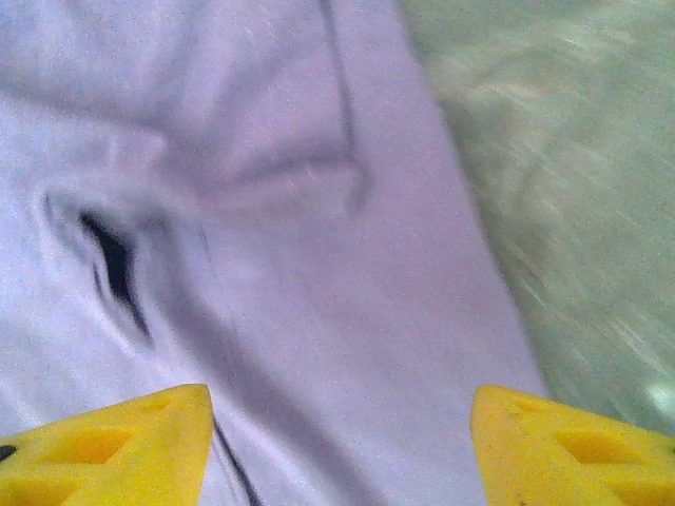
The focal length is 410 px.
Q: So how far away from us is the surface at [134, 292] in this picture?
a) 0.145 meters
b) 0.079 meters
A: a) 0.145 meters
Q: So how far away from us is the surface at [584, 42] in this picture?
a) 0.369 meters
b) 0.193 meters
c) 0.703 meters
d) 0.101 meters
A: d) 0.101 meters
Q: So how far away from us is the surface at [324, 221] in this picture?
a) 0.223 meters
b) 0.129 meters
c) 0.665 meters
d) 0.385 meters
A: b) 0.129 meters
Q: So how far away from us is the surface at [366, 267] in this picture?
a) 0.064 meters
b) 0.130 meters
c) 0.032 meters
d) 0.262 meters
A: b) 0.130 meters
